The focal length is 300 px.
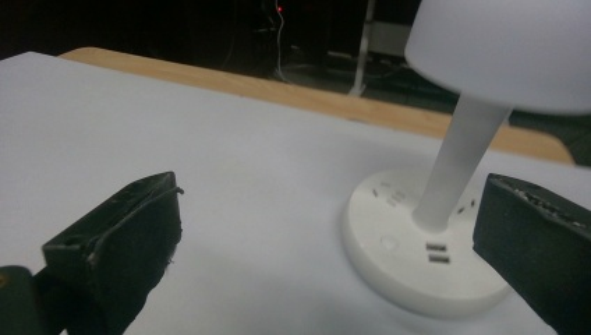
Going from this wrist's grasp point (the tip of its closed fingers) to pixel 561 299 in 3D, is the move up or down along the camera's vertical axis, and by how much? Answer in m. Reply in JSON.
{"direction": "down", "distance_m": 0.021}

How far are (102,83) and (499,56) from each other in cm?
47.3

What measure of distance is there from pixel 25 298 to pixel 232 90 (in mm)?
434

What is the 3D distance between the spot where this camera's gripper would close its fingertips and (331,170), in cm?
18.8

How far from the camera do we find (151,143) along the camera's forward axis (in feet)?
1.061

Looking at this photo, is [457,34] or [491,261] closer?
[491,261]

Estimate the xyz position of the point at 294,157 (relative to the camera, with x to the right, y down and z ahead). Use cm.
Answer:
(0.0, -1.0, 31.3)

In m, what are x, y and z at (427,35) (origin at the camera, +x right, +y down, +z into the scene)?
(0.061, -0.061, 0.139)

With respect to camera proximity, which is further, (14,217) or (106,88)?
(106,88)

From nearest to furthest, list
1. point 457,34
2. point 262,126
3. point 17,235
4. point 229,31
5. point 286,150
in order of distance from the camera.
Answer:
point 457,34
point 17,235
point 286,150
point 262,126
point 229,31

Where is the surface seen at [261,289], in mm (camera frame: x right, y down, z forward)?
(-23, 83, 204)

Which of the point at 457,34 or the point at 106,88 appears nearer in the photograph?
the point at 457,34

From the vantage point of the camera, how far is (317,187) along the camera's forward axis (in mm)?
280

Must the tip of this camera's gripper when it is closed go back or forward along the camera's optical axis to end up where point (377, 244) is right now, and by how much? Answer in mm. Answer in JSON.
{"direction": "forward", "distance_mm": 88}

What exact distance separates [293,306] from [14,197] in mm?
258

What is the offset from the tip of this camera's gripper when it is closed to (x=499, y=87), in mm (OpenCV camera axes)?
(76, -40, 12)

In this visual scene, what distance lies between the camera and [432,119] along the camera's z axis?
0.415m

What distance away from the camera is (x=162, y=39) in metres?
1.400

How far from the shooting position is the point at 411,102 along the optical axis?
1.743 m

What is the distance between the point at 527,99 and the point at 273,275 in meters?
0.175

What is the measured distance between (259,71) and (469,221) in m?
1.806

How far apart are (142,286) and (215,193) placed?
0.206 m

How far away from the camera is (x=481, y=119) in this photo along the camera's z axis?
5.99 inches

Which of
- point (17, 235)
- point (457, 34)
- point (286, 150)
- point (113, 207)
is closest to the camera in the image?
point (113, 207)

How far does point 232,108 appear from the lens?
383 mm

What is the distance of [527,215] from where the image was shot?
0.070m

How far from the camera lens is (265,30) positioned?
185.8 cm
